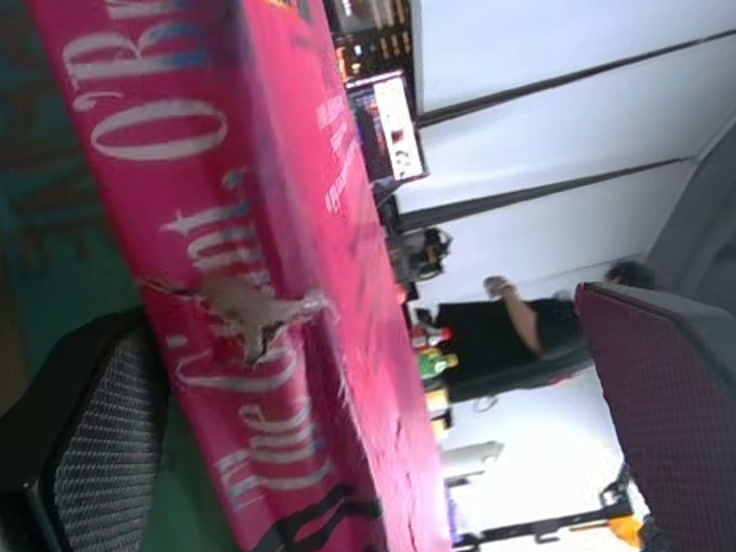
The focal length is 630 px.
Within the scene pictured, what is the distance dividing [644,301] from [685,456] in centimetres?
2.1

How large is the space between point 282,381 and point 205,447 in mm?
16

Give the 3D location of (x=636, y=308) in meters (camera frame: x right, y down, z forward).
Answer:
(0.038, 0.005, 0.091)

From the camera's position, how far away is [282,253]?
7.6 cm

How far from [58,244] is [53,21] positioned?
0.04m

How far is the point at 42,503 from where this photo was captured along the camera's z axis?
5.9 cm

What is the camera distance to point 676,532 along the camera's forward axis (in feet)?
0.27

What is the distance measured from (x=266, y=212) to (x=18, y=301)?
0.196ft

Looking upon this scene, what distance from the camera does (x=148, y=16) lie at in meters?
0.07

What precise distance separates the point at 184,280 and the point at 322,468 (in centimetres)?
3.2

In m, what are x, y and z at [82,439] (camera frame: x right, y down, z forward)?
(-0.031, 0.018, 0.066)

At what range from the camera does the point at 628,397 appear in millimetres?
95

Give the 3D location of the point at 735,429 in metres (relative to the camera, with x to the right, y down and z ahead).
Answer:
(0.039, 0.016, 0.070)

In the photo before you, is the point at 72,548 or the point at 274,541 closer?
the point at 72,548

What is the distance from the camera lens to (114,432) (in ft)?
0.24

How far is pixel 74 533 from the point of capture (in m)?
0.06

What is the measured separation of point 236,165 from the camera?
0.07 metres

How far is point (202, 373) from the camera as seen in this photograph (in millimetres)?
81
